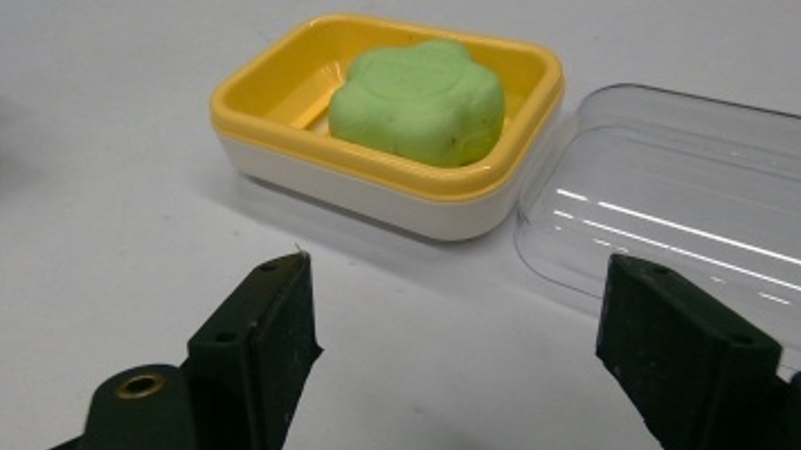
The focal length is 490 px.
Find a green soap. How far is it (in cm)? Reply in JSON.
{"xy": [417, 106], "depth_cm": 16.4}
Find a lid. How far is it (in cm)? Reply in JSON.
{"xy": [739, 194], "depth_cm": 18.5}
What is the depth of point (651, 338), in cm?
8.3
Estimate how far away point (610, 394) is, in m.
0.143
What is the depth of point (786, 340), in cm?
14.7
